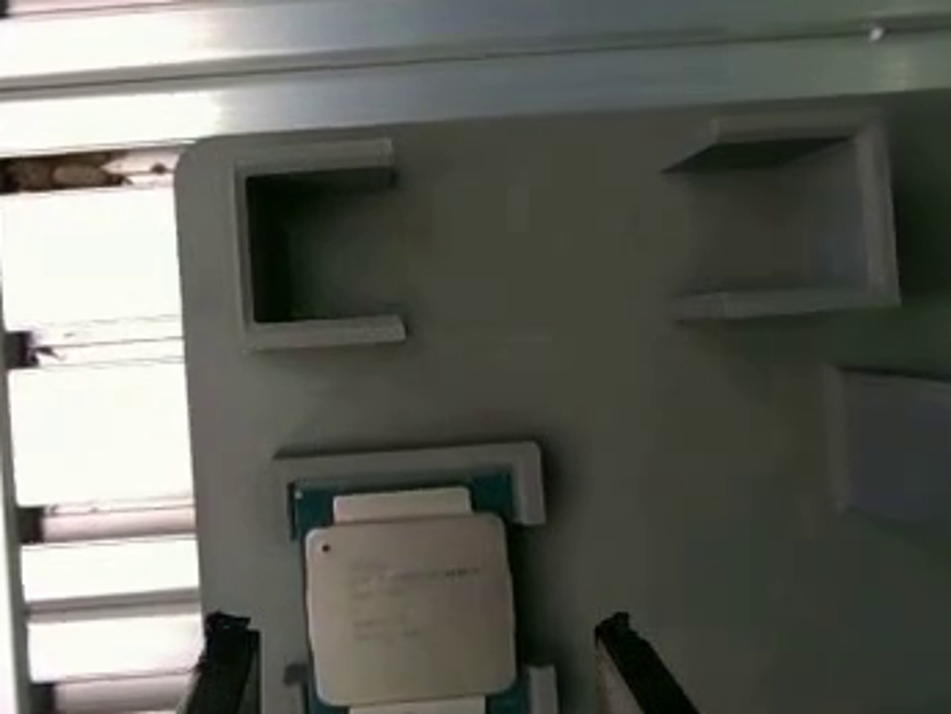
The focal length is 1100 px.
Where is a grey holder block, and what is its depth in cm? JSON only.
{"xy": [789, 191], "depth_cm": 23.9}
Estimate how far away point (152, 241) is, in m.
0.248
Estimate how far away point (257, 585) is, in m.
0.241
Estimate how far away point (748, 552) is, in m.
0.242
